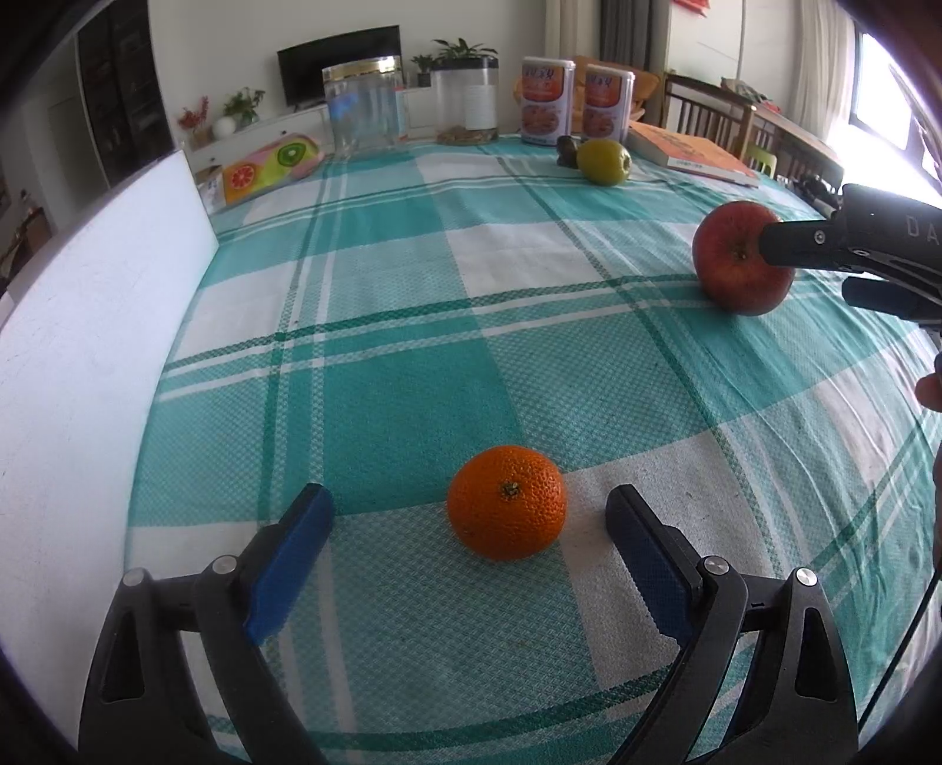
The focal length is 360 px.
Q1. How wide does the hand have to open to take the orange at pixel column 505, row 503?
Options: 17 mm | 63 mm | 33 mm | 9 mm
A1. 33 mm

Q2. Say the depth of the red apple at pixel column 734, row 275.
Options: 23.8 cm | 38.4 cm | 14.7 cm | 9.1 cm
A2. 14.7 cm

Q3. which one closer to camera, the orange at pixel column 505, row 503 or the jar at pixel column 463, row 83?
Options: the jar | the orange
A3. the orange

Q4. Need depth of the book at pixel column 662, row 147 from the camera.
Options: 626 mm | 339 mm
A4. 339 mm

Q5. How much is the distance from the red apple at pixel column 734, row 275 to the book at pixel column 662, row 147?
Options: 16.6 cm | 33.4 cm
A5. 33.4 cm

